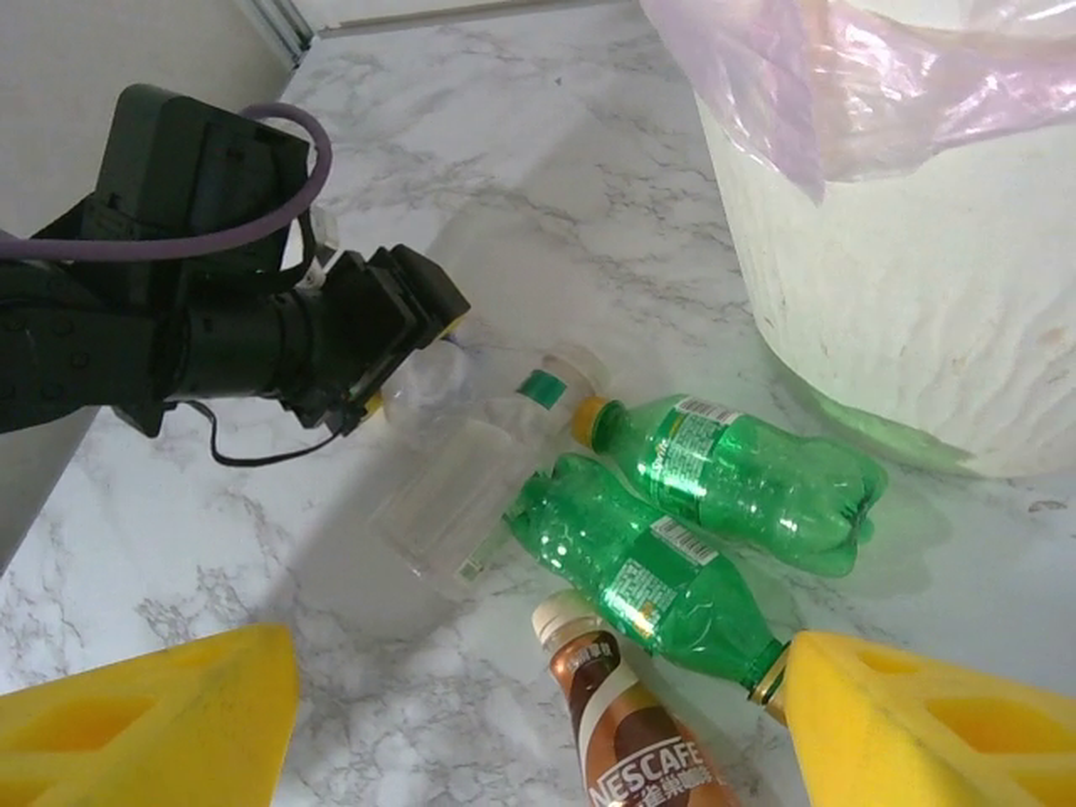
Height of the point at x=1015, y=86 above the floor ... 252 mm
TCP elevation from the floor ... 265 mm
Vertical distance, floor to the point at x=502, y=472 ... 47 mm
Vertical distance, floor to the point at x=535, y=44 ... 0 mm
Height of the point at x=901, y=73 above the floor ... 252 mm
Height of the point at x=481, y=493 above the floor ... 47 mm
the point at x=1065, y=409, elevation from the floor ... 94 mm
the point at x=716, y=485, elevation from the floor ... 56 mm
